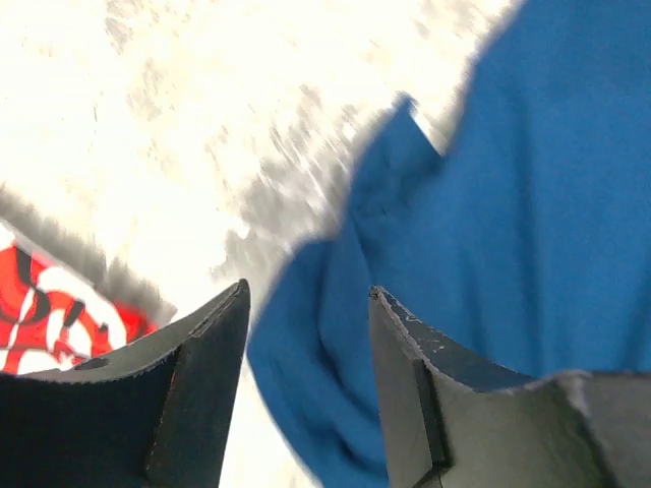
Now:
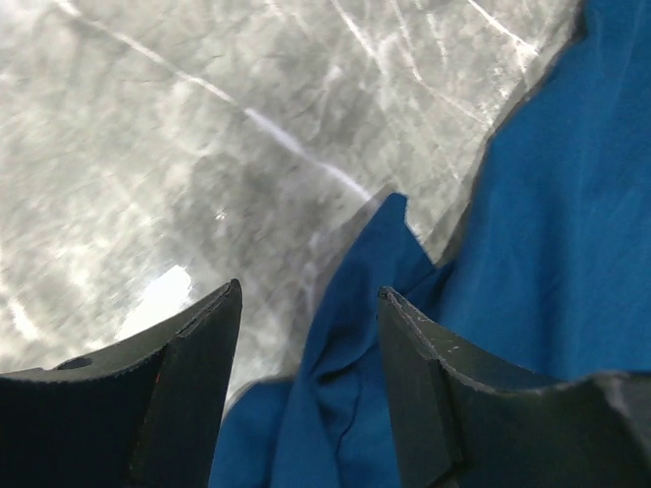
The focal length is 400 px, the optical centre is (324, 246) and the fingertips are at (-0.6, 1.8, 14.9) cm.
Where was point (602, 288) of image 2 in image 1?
[565, 189]
